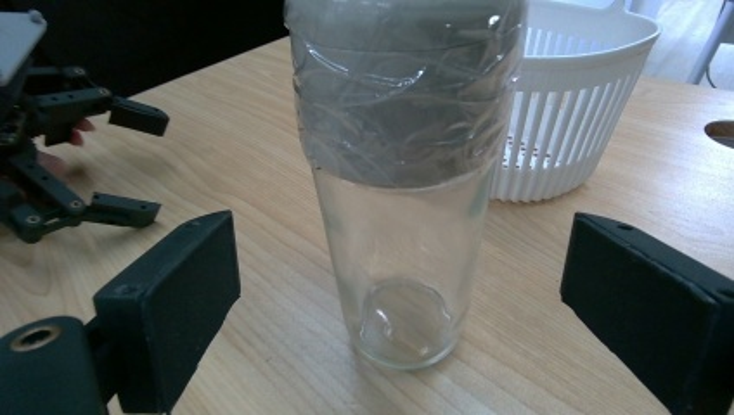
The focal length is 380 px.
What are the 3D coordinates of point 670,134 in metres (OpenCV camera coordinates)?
(0.247, -0.060, 0.301)

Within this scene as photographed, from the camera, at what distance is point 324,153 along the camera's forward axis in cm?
10.1

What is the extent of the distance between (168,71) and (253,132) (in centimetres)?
98.5

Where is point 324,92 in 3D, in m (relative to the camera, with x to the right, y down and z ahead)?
(-0.010, -0.027, 0.089)

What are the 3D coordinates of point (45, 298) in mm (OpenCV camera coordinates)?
(-192, 54, 224)

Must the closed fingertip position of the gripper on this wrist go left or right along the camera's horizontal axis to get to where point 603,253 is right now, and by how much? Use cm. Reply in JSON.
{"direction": "right", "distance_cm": 4.3}

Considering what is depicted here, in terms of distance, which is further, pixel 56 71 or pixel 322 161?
pixel 56 71

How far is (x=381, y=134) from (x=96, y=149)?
379mm

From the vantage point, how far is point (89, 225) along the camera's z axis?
0.271 meters

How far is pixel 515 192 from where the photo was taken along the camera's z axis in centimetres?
24.4

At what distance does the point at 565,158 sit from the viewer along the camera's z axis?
0.224 meters

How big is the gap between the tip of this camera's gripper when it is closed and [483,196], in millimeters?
31

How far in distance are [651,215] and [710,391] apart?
0.213 m

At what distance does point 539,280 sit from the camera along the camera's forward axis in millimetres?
205

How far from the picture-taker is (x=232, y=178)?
0.992 feet

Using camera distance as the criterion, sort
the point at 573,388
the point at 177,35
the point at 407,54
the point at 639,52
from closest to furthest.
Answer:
the point at 407,54 → the point at 573,388 → the point at 639,52 → the point at 177,35

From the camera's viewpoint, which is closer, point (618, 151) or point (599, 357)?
point (599, 357)

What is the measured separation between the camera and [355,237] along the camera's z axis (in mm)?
121

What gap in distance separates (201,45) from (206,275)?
1.316 m

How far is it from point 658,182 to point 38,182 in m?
0.400

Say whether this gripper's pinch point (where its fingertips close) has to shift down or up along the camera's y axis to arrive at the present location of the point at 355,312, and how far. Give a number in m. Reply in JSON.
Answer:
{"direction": "down", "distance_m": 0.034}

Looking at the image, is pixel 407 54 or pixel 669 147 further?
pixel 669 147

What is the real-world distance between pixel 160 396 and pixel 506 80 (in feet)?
0.323

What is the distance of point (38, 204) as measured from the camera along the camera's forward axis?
225 millimetres

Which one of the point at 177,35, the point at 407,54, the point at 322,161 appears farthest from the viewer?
the point at 177,35

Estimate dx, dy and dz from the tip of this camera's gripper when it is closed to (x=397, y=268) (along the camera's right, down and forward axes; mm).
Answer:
(2, 12, 14)

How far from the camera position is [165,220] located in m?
0.269
